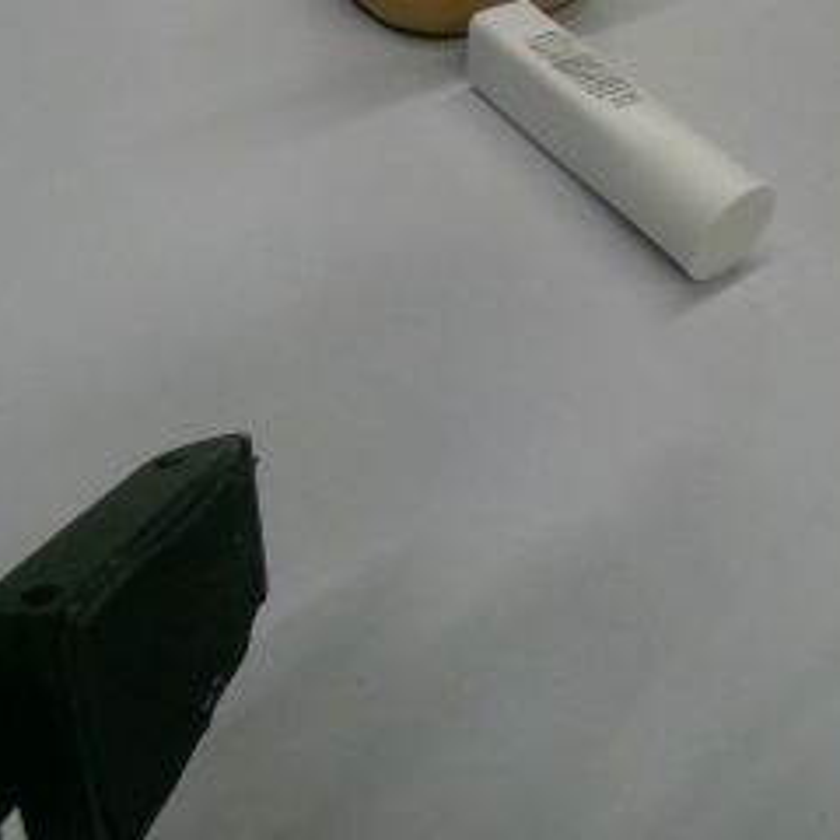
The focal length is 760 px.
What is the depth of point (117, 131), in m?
0.180
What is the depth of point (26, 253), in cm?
15.6
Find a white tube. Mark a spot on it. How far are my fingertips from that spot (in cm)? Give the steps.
Where the fingertips would meet: pixel (581, 463), depth ~ 11.2 cm
White tube: pixel (694, 201), depth ~ 15.8 cm
Ahead = object depth - fingertip depth = 15.8 - 11.2 = 4.6 cm
Right of the fingertips ~ 2.8 cm
Down from the fingertips ~ -5.2 cm
Distance = sqrt(ahead**2 + right**2 + down**2) = sqrt(4.6**2 + 2.8**2 + (-5.2)**2) = 7.5 cm
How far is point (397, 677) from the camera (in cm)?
11.6
